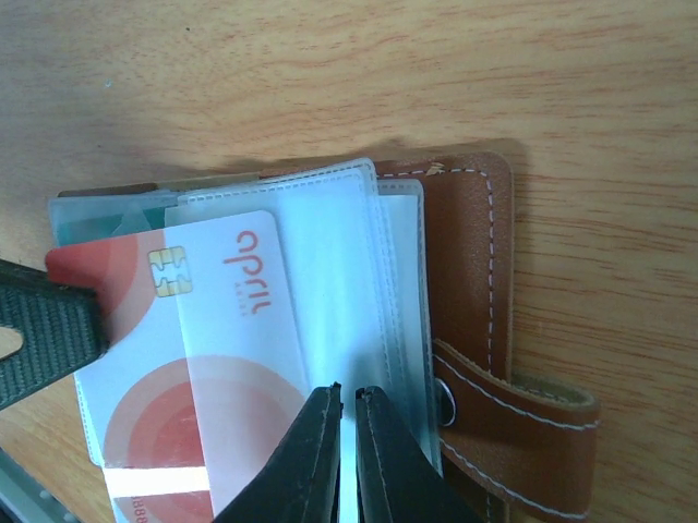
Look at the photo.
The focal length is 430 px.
[request] Report the depth value at the orange-brown wooden table at (328, 67). In inches, please.
[reply] Its depth is about 3.7 inches.
[request] How far does the camera sit from the surface at (492, 330) (inches)?
[reply] The camera is 3.1 inches from the surface at (492, 330).
